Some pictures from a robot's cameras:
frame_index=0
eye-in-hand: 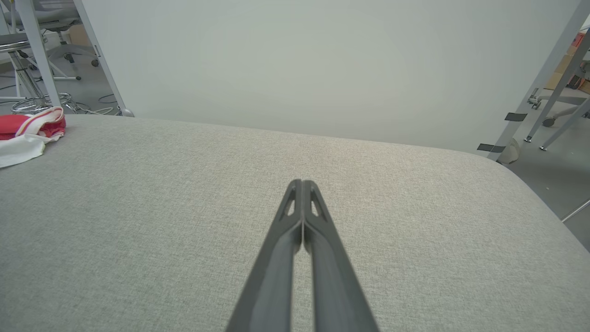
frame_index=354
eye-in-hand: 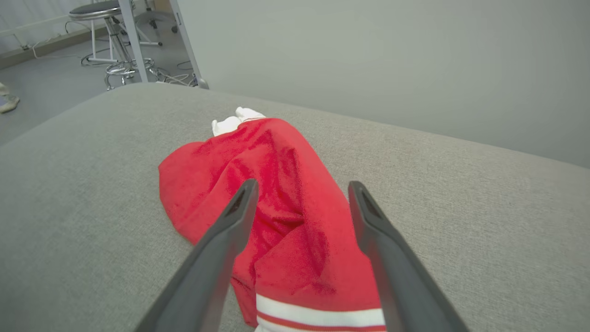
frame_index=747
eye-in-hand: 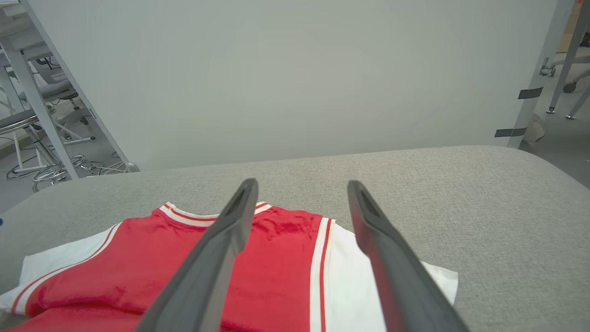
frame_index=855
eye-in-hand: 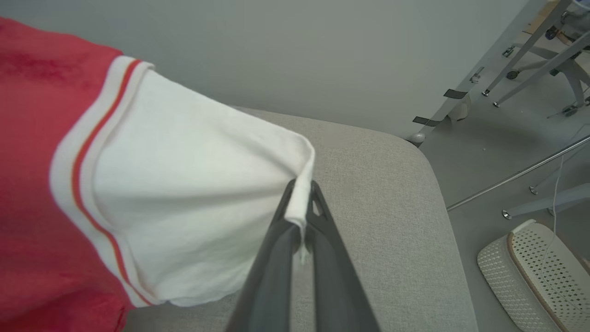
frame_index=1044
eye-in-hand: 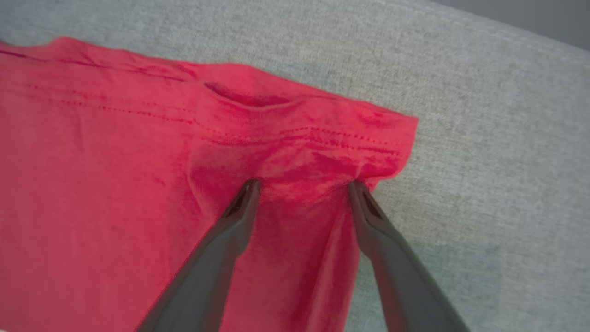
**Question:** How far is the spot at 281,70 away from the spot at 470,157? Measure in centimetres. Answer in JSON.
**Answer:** {"answer_cm": 10.0}

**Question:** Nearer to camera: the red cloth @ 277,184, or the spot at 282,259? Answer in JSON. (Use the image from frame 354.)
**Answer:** {"answer": "spot at 282,259"}

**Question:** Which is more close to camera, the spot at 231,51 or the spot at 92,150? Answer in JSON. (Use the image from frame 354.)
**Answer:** {"answer": "spot at 92,150"}

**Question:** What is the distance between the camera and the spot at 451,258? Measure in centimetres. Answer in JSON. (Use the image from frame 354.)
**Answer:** {"answer_cm": 21.1}

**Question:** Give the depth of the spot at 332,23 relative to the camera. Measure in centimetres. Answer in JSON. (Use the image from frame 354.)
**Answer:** {"answer_cm": 51.2}

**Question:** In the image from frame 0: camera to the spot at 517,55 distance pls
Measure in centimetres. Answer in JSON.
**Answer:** {"answer_cm": 46.0}

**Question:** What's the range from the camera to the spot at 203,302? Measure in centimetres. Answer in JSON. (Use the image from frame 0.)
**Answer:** {"answer_cm": 19.7}

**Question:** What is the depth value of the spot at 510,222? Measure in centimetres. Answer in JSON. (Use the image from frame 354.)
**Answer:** {"answer_cm": 23.9}

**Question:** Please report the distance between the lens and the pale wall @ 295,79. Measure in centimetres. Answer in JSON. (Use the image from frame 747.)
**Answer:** {"answer_cm": 54.2}

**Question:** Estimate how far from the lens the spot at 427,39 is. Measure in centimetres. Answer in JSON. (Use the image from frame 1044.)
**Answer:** {"answer_cm": 10.8}

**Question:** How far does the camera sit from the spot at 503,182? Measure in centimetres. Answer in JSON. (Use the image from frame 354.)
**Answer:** {"answer_cm": 28.2}

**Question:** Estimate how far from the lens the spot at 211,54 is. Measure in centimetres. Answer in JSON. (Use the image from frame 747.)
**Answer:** {"answer_cm": 54.2}

